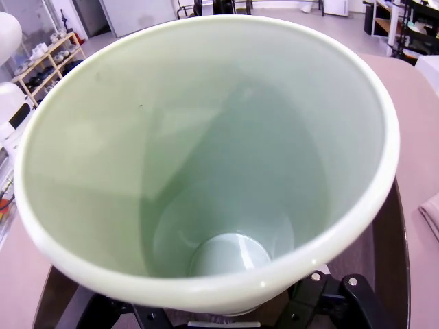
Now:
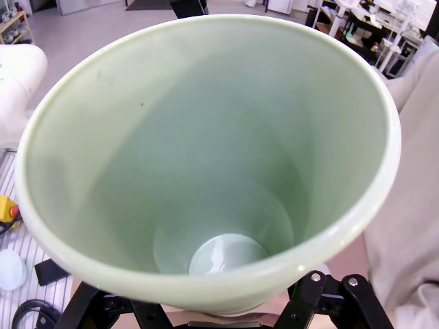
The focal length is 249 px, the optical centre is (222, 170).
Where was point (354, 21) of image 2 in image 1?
[413, 6]
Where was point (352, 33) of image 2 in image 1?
[414, 22]
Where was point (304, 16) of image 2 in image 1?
[362, 16]
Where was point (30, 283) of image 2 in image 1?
out of view
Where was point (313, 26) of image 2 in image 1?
[371, 23]
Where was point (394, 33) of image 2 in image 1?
out of view
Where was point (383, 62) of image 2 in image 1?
out of view
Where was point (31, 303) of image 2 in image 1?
out of view
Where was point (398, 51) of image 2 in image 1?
out of view
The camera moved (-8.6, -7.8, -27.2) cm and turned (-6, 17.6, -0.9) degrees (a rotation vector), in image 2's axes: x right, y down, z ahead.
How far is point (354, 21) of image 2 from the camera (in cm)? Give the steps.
Match in image 1: (413, 6)
Lens distortion: too large to triangulate
Depth ≈ 179.7 cm
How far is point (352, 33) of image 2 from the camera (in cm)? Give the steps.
Match in image 1: (414, 22)
Lens distortion: too large to triangulate
Depth ≈ 204.9 cm
